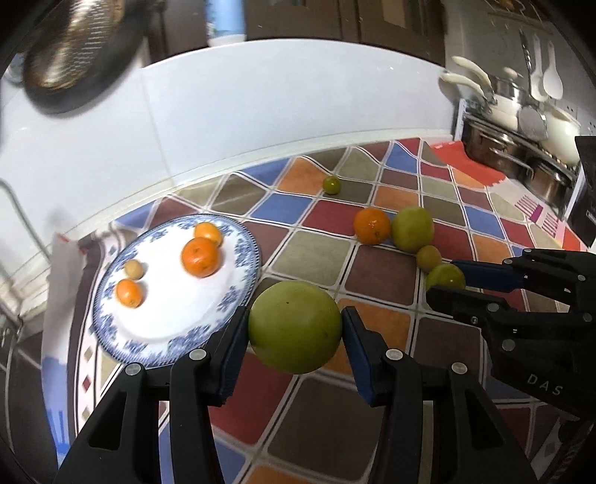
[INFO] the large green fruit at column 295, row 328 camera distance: 0.099 m.
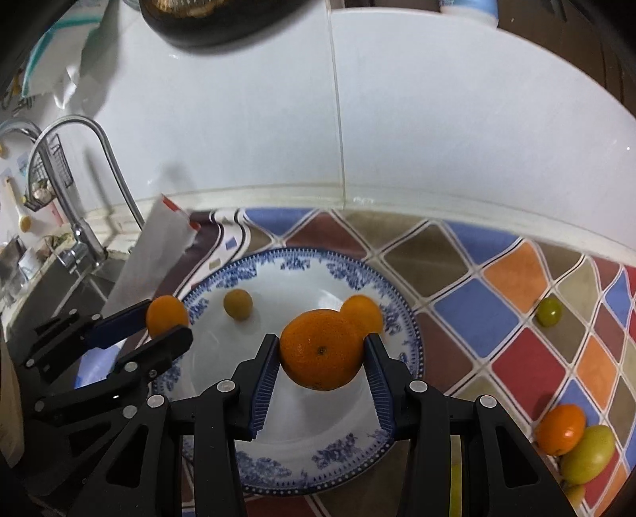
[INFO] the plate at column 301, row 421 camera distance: 0.139 m.
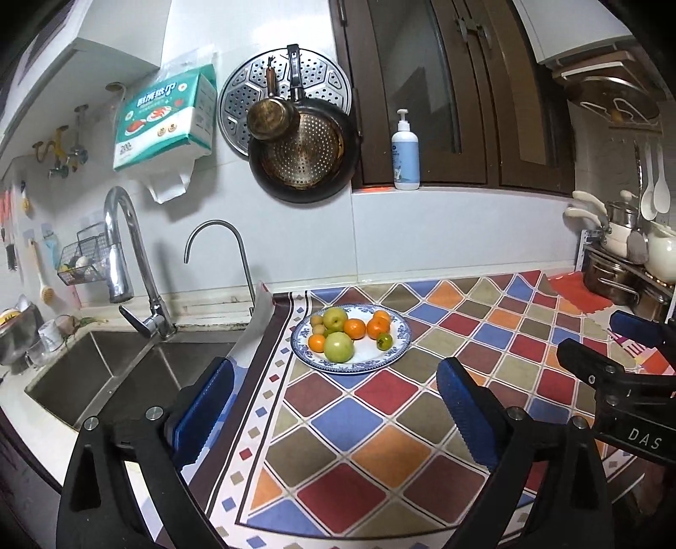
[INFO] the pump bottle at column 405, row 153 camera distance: 0.488 m.
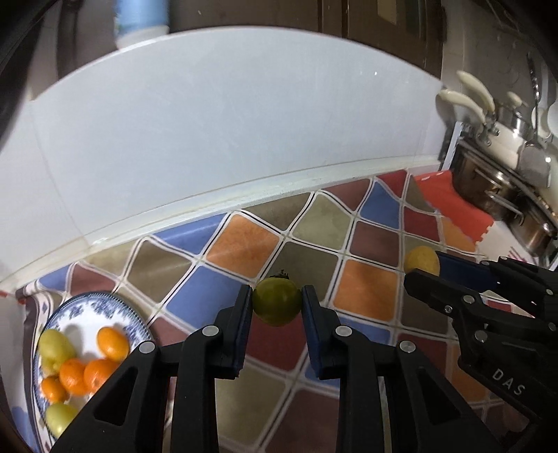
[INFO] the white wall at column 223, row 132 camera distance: 0.202 m.
